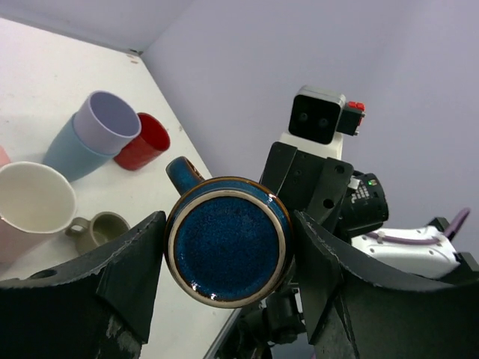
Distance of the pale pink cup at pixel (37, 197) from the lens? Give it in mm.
328 mm
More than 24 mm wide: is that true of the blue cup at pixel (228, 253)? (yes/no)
Yes
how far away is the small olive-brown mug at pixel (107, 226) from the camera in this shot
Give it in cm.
44.2 cm
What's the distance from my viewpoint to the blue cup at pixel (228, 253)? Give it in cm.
12.5 cm
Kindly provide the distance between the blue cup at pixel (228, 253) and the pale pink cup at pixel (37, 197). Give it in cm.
30.6 cm
